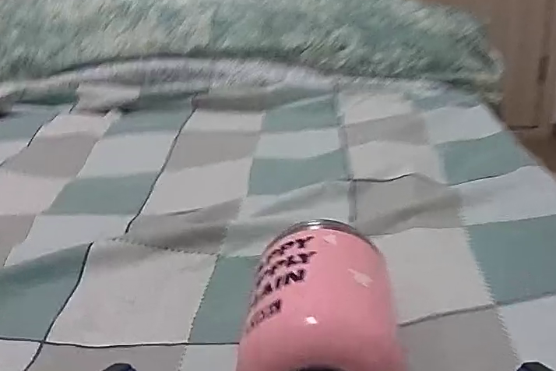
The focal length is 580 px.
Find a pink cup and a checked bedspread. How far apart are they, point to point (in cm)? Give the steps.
Pink cup: at (319, 333), depth ~ 24.6 cm
Checked bedspread: at (144, 204), depth ~ 51.4 cm
Offset across the image ~ 17.7 cm
Depth offset = 51.4 - 24.6 = 26.8 cm
Straight-line distance = sqrt(offset across the image**2 + depth offset**2) = sqrt(17.7**2 + 26.8**2) = 32.1 cm
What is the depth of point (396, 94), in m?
0.781
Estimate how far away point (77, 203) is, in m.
0.512
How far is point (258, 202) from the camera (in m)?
0.484
